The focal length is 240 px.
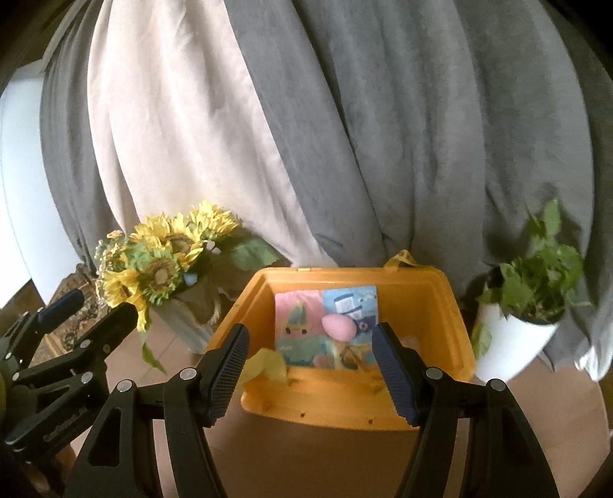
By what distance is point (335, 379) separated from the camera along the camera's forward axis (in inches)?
7.84

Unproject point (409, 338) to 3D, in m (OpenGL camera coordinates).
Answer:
(0.172, -0.130, -0.368)

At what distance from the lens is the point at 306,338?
0.32m

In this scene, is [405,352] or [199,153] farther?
[199,153]

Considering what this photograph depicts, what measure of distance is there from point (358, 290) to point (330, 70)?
1.063 feet

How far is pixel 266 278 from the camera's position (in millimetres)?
378

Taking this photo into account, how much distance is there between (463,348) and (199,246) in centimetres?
35.0

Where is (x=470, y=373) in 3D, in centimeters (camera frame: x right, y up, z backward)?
(15.1, -10.4, -16.8)

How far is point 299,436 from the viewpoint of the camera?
263 mm

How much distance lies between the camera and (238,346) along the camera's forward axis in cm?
9.9

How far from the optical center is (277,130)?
1.179 feet

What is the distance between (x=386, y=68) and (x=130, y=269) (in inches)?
17.16

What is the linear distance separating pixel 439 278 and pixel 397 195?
0.14m

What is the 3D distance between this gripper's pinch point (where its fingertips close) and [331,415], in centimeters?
22.3

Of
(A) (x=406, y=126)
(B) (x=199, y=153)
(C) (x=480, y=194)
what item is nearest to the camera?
(C) (x=480, y=194)

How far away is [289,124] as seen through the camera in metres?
0.30

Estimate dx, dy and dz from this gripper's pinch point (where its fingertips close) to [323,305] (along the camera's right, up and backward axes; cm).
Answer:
(1.9, -2.7, -22.1)

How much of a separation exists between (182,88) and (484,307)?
1.880 ft

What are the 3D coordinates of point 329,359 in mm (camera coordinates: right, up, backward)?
(24, -119, -277)

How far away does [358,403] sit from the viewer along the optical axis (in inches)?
9.48

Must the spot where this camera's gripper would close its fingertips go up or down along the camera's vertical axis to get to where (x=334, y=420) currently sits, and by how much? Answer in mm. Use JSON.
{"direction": "down", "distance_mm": 175}

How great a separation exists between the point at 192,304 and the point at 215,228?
12.7 centimetres

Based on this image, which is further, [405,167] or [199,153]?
[199,153]

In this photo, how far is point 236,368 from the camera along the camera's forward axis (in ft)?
0.30

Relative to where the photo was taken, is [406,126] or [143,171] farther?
[143,171]

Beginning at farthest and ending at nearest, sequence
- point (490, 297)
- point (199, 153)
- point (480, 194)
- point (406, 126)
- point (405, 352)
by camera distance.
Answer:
point (199, 153) > point (406, 126) > point (480, 194) > point (490, 297) > point (405, 352)

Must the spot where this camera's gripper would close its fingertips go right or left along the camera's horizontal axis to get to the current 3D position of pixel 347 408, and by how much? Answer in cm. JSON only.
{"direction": "right", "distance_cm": 4.6}
